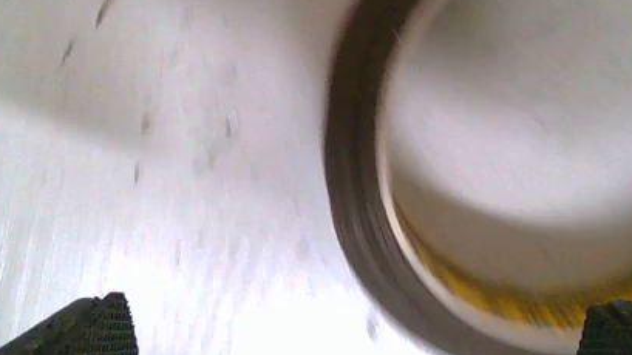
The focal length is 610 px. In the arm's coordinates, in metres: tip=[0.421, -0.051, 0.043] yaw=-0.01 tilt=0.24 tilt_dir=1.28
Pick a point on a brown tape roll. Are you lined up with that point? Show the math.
Brown tape roll: pixel (365, 133)
Spot straight below the gripper: (354, 252)
Error right in the picture ≈ 0.003 m
Error up in the picture ≈ 0.026 m
Picture right, in the arm's axes = (cos(yaw), sin(yaw)) = (cos(-0.01), sin(-0.01)) = (1.000, -0.010)
Picture up, in the arm's axes = (-sin(yaw), cos(yaw)) = (0.010, 1.000)
Move = error right × picture right + error up × picture up = 0.003 × (1.000, -0.010) + 0.026 × (0.010, 1.000) = (0.003, 0.026) m
Goal = tip + move = (0.421, -0.051) + (0.003, 0.026) = (0.424, -0.025) m
Distance to move = √(0.003² + 0.026²) = 0.026 m
Lined up (within 0.02 m)? 0.026 ≥ 0.02, so no
